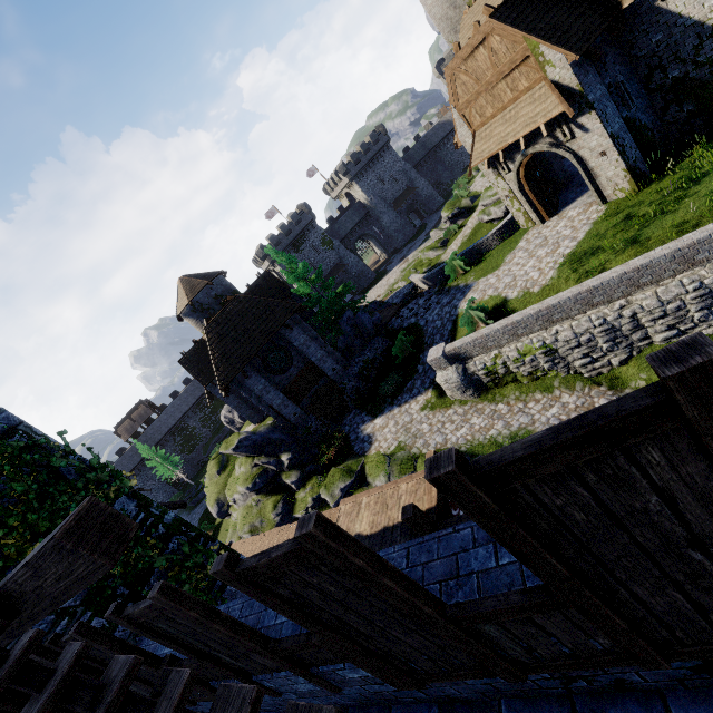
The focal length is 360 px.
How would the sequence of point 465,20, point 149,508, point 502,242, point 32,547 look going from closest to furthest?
point 32,547, point 149,508, point 502,242, point 465,20

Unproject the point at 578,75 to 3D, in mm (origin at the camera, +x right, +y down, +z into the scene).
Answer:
(8246, -10437, 13227)

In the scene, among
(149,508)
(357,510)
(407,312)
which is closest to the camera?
(149,508)

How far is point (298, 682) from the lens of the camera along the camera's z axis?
3795 mm

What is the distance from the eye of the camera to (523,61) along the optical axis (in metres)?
14.1

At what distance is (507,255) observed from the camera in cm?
1995

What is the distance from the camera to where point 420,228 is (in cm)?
6375

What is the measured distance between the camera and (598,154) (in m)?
14.8

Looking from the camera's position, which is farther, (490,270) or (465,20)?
(465,20)

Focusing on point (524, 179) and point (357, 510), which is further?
point (524, 179)

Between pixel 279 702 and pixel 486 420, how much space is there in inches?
562

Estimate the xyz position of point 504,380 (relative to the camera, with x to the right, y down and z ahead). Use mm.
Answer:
(7026, 1140, 16969)

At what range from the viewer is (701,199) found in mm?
12148

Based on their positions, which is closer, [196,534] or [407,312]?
[196,534]

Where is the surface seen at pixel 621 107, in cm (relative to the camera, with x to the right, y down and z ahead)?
(1065, -1002, 1435)

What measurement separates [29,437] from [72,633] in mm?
4792

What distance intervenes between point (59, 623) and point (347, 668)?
6.05 metres

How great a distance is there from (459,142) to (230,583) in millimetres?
22030

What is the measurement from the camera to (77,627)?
4.00 m

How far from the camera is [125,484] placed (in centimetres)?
780

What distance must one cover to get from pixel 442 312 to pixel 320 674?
19.8 meters

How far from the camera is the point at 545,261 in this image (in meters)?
16.6

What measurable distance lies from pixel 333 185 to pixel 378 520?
65698 mm
